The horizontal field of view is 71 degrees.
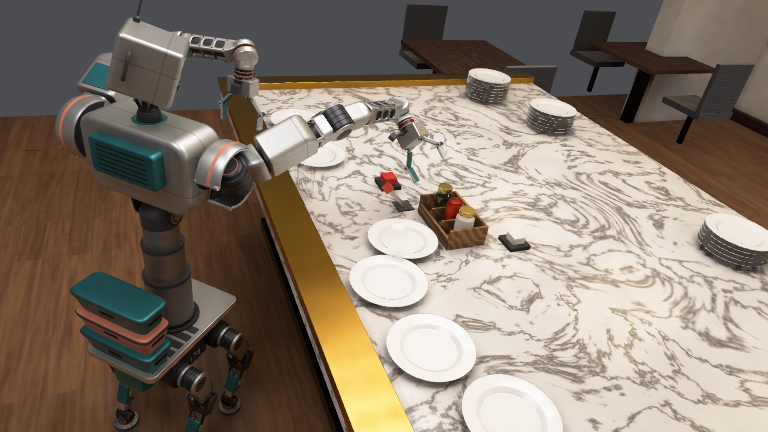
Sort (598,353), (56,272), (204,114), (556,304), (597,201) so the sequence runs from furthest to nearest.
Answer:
(204,114) → (56,272) → (597,201) → (556,304) → (598,353)

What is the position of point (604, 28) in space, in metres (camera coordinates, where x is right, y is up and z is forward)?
(2.558, 2.175, 6.304)

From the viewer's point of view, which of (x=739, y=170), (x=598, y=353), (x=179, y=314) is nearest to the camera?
(x=598, y=353)

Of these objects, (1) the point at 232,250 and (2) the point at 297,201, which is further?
(1) the point at 232,250

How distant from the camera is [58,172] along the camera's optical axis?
3.802 meters

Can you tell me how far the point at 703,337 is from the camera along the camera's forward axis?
1751 mm

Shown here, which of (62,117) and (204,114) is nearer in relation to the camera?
(62,117)

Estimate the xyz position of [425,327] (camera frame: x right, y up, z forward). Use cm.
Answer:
(12.4, -33.4, 162.7)

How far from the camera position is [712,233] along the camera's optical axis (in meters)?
2.148

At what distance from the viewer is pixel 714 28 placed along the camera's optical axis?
5.660 metres

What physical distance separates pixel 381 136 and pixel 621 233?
3.949 feet

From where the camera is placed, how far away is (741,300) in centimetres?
194.1

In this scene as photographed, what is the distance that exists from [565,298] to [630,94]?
478.3cm

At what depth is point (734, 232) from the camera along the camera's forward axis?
7.086ft

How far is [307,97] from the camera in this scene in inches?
119.84

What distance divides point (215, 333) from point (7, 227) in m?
2.005

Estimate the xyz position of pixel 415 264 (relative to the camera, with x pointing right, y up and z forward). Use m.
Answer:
(0.108, -0.166, 1.856)

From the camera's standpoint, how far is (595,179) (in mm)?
2613

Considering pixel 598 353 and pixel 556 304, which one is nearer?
pixel 598 353

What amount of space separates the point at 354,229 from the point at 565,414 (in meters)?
0.959

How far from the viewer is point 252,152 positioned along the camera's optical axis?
160.0 cm

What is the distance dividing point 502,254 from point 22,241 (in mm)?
2782

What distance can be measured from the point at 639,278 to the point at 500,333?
673 millimetres
